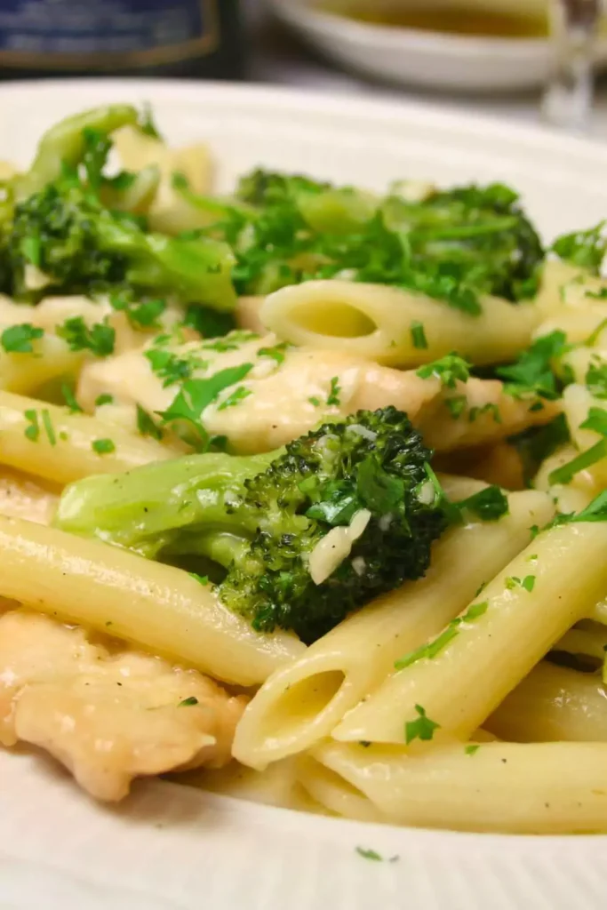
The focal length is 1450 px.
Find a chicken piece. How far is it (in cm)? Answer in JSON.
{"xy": [307, 394], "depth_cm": 19.2}
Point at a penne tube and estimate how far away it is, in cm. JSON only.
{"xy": [381, 634], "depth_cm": 17.3}
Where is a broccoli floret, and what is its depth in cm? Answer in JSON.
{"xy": [282, 519], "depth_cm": 17.6}
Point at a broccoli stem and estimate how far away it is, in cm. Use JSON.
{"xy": [167, 505], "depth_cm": 18.3}
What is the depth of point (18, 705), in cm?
17.0
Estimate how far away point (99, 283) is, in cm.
22.1
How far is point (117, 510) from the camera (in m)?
0.19
